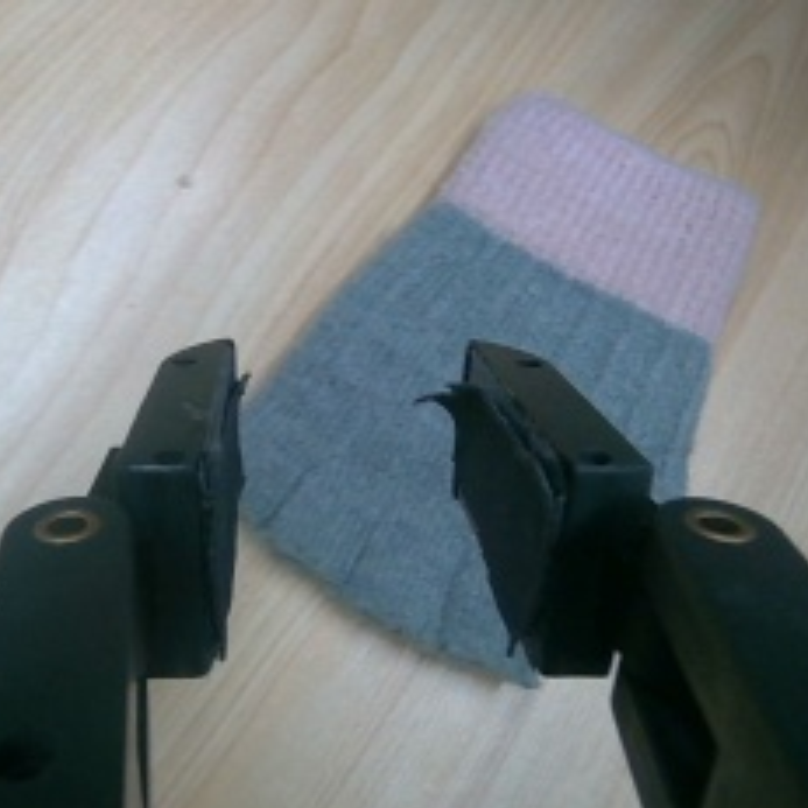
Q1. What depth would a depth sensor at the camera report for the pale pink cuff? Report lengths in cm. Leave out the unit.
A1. 20.7

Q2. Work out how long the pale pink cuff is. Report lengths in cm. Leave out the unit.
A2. 8.1

